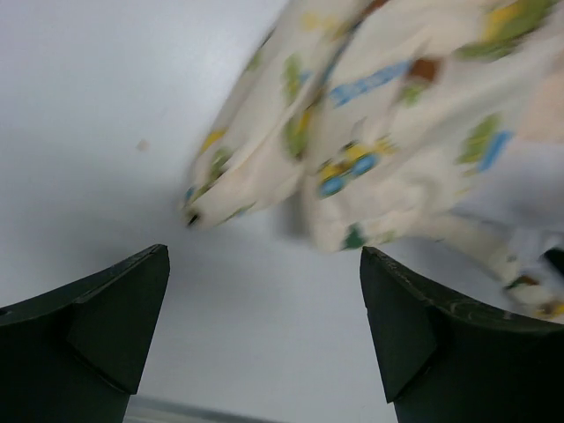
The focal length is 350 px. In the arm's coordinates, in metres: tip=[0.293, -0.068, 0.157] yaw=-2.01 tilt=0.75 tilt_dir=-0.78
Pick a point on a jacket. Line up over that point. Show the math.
Jacket: at (414, 123)
Where the gripper would land: (228, 215)
Gap right in the picture ≈ 0.120 m
Gap up in the picture ≈ 0.062 m
Picture right, in the arm's axes = (cos(yaw), sin(yaw)) = (cos(-2.01), sin(-2.01)) = (-0.425, -0.905)
Picture up, in the arm's axes = (-sin(yaw), cos(yaw)) = (0.905, -0.425)
Move = gap right × picture right + gap up × picture up = 0.120 × (-0.425, -0.905) + 0.062 × (0.905, -0.425) = (0.005, -0.135) m
New position = tip + move = (0.293, -0.068) + (0.005, -0.135) = (0.298, -0.203) m
Distance to move = √(0.005² + (-0.135)²) = 0.135 m
Lined up before the move (within 0.02 m)? 0.135 ≥ 0.02, so no
